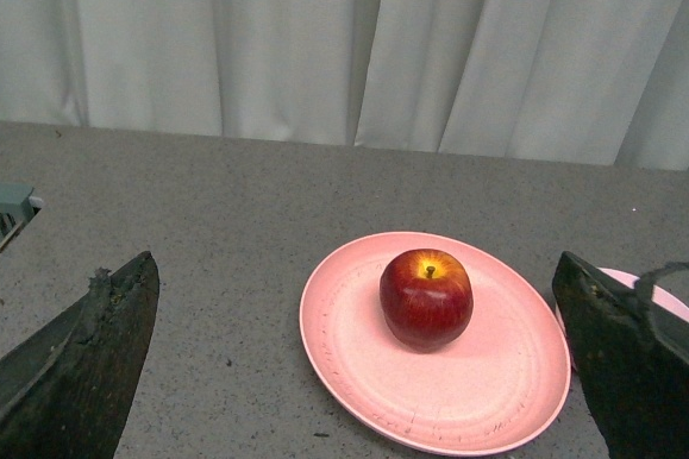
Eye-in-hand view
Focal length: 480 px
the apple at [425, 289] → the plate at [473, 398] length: 9.5cm
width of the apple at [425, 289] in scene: 7.5cm
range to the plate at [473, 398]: 37.4cm
